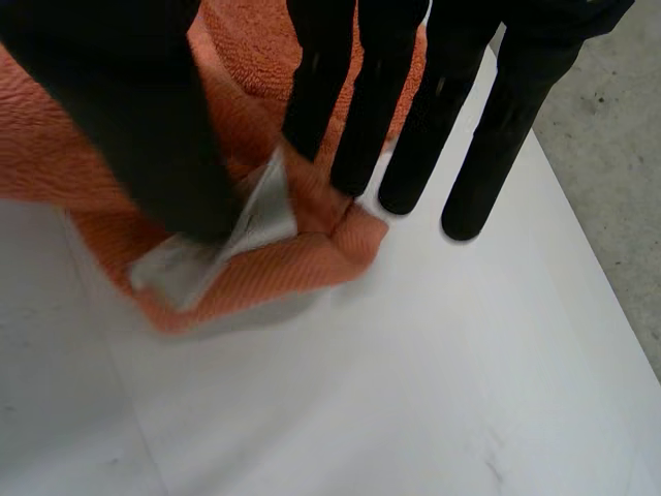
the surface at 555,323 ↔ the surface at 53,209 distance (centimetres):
35.9
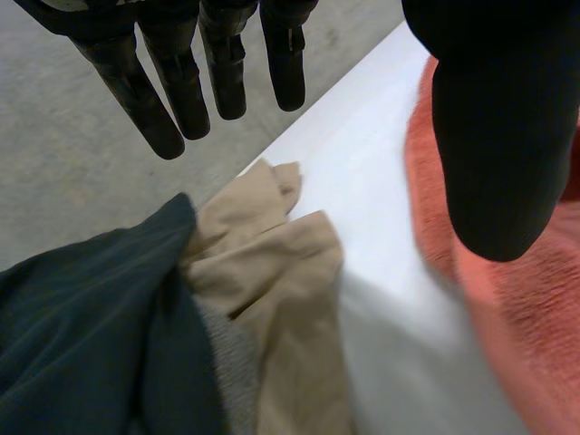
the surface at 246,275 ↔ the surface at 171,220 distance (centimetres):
12.8
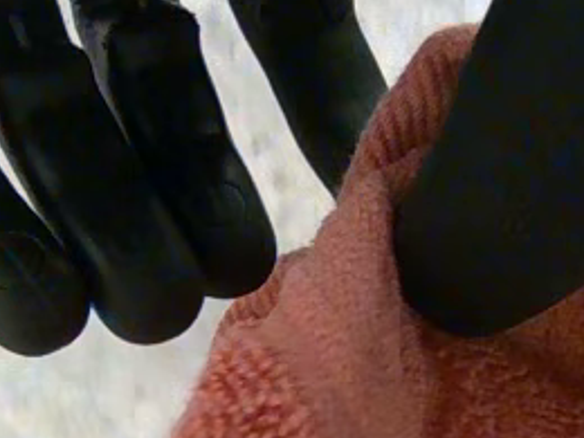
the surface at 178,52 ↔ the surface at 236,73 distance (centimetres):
45.7
